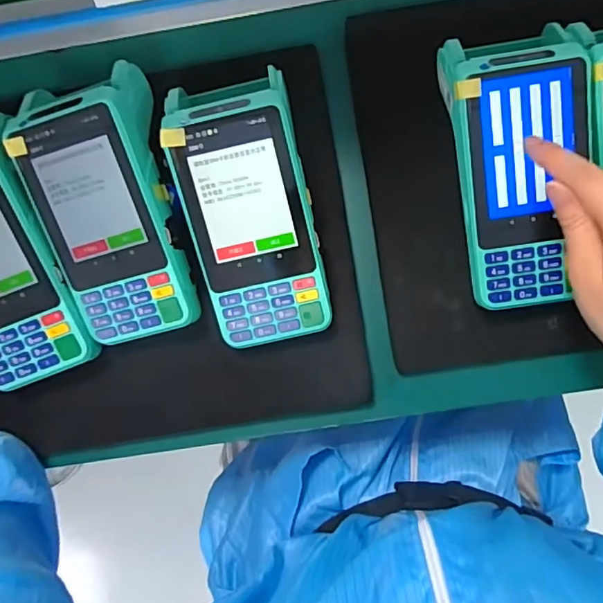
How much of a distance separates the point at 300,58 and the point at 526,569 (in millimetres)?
334

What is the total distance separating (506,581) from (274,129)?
0.265m

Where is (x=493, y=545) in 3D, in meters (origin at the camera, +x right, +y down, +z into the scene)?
(0.101, 0.128, 0.273)

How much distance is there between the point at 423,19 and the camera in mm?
346

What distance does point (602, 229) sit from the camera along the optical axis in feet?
0.875

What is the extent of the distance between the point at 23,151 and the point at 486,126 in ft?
0.896

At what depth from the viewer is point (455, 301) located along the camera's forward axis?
34.6 centimetres

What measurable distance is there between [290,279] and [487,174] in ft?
0.442

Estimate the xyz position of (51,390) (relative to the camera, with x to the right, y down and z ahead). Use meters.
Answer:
(-0.169, 0.061, 0.374)

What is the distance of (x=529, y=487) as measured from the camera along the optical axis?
1.500 feet

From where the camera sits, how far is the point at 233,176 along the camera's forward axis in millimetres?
319

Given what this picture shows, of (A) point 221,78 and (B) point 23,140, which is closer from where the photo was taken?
(B) point 23,140

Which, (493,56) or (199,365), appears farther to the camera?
(199,365)

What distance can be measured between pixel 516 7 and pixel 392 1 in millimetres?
84

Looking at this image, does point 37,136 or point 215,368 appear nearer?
point 37,136

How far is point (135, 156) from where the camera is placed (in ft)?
1.043

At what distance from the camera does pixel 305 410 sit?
366 millimetres

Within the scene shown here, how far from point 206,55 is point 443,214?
7.92 inches

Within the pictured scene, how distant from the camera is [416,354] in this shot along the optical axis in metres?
0.356

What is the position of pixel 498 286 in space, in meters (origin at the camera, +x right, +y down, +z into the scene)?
(0.123, -0.010, 0.321)

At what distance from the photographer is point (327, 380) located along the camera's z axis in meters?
0.358
